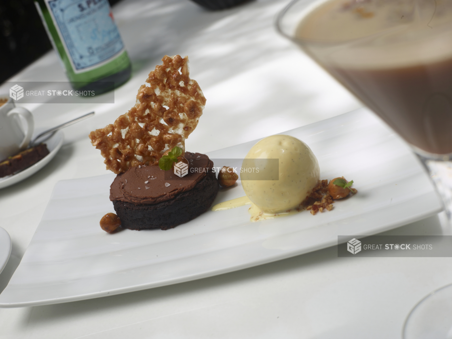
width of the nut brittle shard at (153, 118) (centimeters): 5
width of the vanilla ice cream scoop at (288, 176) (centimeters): 5
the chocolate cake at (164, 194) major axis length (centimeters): 7
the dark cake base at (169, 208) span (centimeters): 7
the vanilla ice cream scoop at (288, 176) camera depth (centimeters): 40
